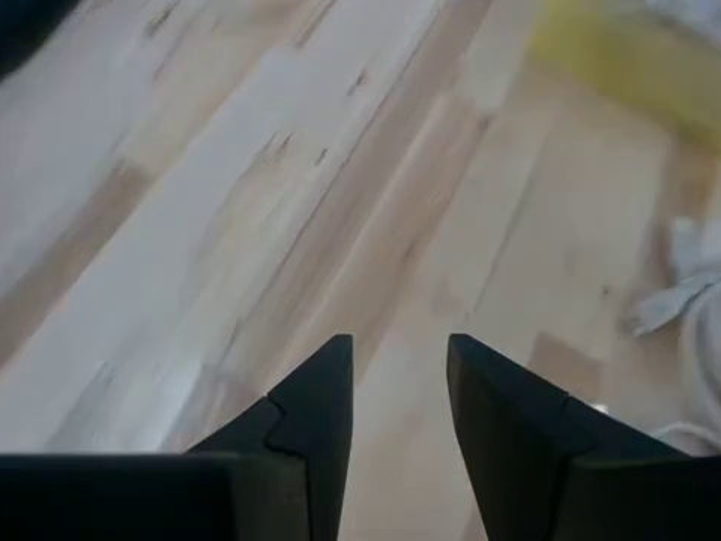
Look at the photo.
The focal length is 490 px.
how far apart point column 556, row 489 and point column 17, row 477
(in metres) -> 0.057 metres.
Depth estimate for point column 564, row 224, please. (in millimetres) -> 348 millimetres.
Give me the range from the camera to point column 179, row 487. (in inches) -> 1.4 inches.
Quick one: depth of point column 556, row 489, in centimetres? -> 6.0 centimetres.
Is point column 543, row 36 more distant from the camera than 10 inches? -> Yes.
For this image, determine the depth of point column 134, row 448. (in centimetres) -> 25.7 centimetres.
